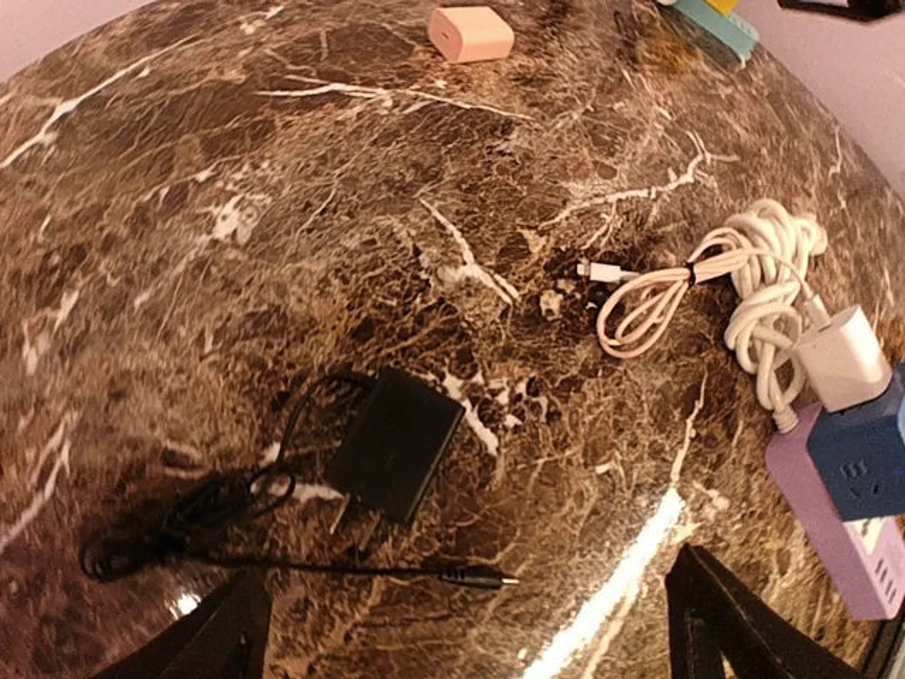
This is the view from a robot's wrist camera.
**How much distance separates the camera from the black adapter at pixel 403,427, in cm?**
Somewhere near 17.0 cm.

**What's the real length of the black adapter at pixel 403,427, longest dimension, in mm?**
48 mm.

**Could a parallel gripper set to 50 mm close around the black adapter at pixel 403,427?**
yes

